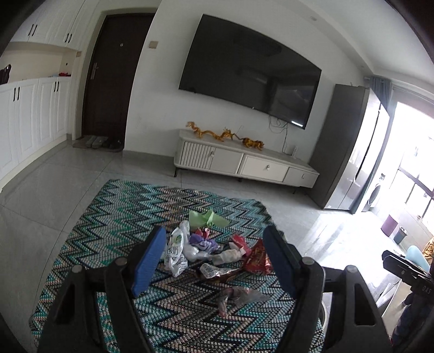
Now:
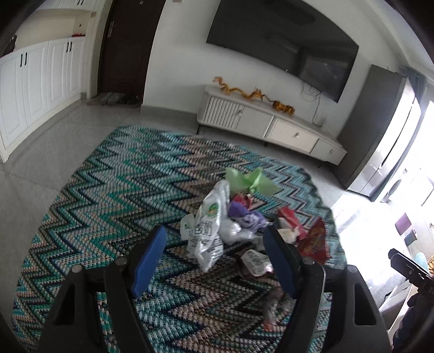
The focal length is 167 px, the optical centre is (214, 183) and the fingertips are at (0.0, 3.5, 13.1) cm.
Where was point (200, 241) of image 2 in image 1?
[171, 258]
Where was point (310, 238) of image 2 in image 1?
[255, 255]
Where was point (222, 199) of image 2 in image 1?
[184, 232]
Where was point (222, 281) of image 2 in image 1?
[188, 285]
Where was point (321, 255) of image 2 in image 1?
[262, 265]
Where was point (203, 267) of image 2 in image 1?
[174, 275]
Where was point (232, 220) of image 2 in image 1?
[192, 245]
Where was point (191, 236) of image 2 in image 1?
[165, 255]
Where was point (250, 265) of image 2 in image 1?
[204, 272]
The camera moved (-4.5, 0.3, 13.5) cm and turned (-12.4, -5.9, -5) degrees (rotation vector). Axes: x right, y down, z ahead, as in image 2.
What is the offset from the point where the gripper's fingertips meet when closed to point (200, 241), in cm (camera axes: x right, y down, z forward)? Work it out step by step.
In image 1: (171, 258)
Lens distortion: too large to triangulate
Depth by eye ≈ 19.0 cm
Right of the camera ≈ -1.7 cm
Down from the camera ≈ 6.9 cm
Offset = (right, down, depth) − fingertips = (-1.7, 6.9, 19.0) − (0.0, 3.5, 13.1) = (-1.7, 3.4, 5.9) cm
Would the fingertips close on that exact spot? no
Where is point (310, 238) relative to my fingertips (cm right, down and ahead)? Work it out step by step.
In image 1: (255, 255)
Lens distortion: too large to triangulate
Depth by eye ≈ 23.7 cm
Right of the camera ≈ 16.1 cm
Down from the camera ≈ 9.4 cm
Offset = (right, down, depth) − fingertips = (16.1, 9.4, 23.7) − (0.0, 3.5, 13.1) = (16.1, 5.9, 10.6) cm
Would the fingertips close on that exact spot? no
